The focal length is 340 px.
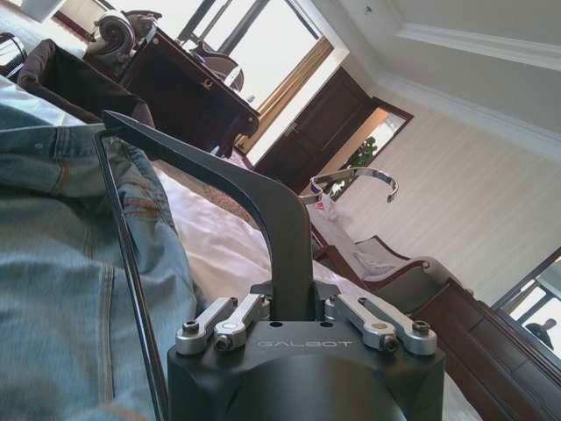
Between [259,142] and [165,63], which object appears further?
[259,142]

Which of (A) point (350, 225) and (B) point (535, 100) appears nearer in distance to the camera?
(B) point (535, 100)

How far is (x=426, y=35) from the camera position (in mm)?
3487

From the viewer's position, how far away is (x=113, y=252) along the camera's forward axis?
498 mm

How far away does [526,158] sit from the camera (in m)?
3.272

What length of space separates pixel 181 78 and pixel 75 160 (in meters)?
2.876

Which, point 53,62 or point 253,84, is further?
point 253,84

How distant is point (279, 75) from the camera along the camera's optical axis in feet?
17.244

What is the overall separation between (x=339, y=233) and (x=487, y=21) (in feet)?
7.627

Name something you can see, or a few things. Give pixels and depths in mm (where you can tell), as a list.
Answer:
- clothes hanger [255, 202]
- denim clothes [61, 264]: 393 mm

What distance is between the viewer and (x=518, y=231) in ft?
10.005

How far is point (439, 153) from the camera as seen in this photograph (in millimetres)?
3953

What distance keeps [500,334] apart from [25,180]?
290.4cm

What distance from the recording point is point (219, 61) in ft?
13.005

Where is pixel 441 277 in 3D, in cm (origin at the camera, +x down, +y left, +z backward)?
(54.1, -135.8, -282.1)

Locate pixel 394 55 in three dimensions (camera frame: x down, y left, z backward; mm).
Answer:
(-2017, -1509, -4398)

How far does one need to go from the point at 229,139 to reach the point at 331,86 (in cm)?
205.3

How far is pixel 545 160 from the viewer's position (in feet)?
10.328
